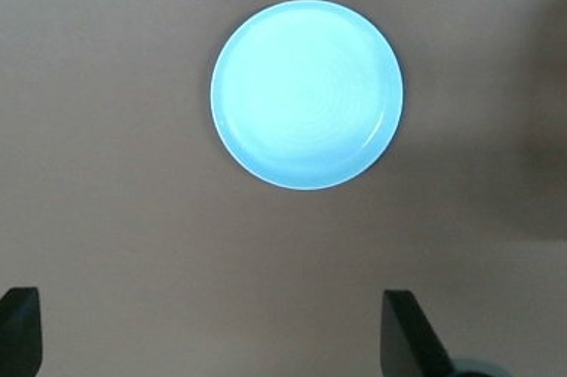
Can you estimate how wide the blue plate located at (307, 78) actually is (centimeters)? Approximately 18.7 centimeters.
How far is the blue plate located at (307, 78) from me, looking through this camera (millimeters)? Somewhere near 573 millimeters.
